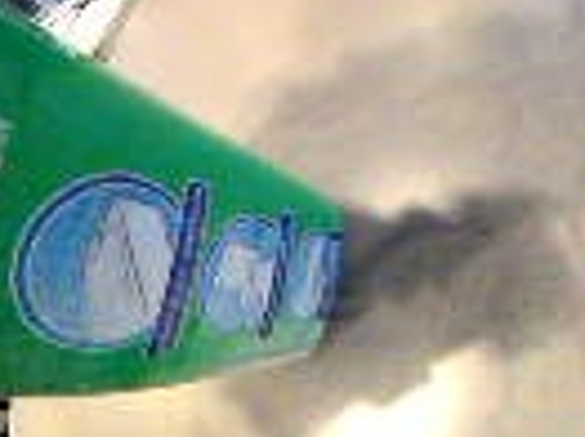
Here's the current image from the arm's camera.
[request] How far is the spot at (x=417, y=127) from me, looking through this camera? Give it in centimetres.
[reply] 14.4 cm
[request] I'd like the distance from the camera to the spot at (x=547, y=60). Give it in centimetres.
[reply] 11.8 cm
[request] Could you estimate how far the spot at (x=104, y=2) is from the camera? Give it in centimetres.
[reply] 142.8 cm
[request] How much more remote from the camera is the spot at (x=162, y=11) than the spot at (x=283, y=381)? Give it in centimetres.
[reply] 14.7 cm
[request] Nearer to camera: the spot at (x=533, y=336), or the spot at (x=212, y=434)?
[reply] The spot at (x=533, y=336)
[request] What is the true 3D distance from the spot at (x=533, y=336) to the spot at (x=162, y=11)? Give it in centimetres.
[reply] 39.3 cm
